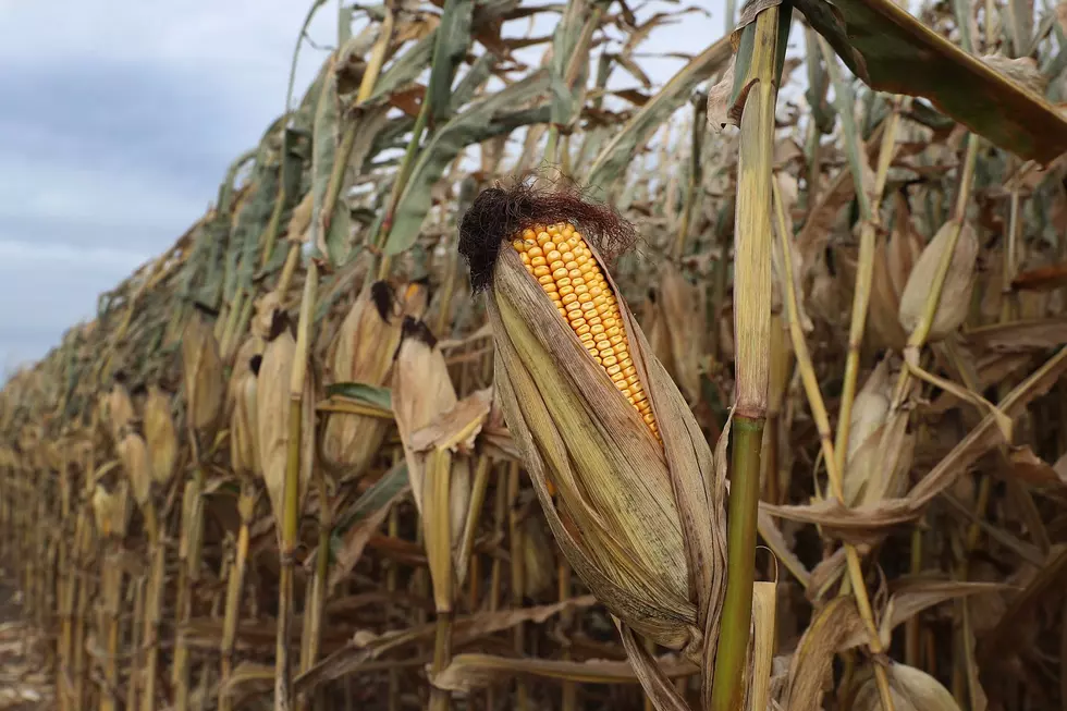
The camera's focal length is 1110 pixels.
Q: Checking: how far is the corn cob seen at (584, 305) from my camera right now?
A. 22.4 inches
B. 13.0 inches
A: A
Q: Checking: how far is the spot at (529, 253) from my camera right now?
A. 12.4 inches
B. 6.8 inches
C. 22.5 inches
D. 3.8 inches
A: C
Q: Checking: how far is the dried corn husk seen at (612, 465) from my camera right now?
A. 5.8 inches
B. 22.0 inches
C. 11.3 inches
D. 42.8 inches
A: B
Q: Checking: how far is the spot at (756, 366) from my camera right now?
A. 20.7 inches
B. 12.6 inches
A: A
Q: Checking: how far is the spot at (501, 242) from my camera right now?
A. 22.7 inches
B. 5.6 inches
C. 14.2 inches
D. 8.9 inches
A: A
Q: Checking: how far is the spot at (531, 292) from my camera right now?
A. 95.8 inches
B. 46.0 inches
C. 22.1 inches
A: C
